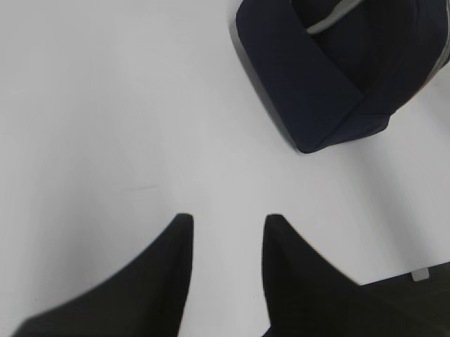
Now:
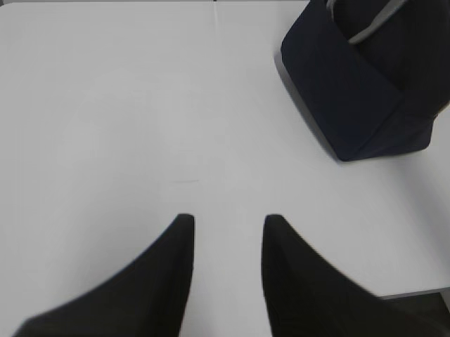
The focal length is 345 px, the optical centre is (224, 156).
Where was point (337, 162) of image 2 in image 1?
[297, 152]
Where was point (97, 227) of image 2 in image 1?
[51, 252]
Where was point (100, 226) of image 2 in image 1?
[53, 250]
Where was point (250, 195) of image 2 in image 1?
[211, 198]
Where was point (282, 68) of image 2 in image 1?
[238, 41]
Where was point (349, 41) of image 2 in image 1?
[308, 31]
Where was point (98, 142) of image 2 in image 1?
[39, 149]
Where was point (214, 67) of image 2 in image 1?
[164, 44]
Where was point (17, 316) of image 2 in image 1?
out of view
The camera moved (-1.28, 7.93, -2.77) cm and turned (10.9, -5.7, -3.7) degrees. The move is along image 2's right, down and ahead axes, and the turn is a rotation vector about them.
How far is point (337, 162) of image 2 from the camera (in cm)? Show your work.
Match in image 1: (297, 152)
Lens distortion: small
Corrected for the turn = (297, 152) rotated by (-10.9, 5.7, 3.7) degrees = (333, 225)
Parallax in y = 225 - 162 = 63 px
Pixels from centre = 225 - 156 = 69 px
Depth = (focal length × move down - pixels from centre × move ahead) / parallax = (345 × 7.93 - 69 × (-2.77)) / 63 = (2735.85 - (-191.13)) / 63 = 2926.98 / 63 = 46.5 cm
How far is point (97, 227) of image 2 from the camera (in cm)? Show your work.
Match in image 1: (51, 252)
Lens distortion: small
Corrected for the turn = (51, 252) rotated by (-10.9, 5.7, 3.7) degrees = (74, 310)
Parallax in y = 310 - 227 = 83 px
Pixels from centre = 310 - 156 = 154 px
Depth = (focal length × move down - pixels from centre × move ahead) / parallax = (345 × 7.93 - 154 × (-2.77)) / 83 = (2735.85 - (-426.58)) / 83 = 3162.43 / 83 = 38.1 cm
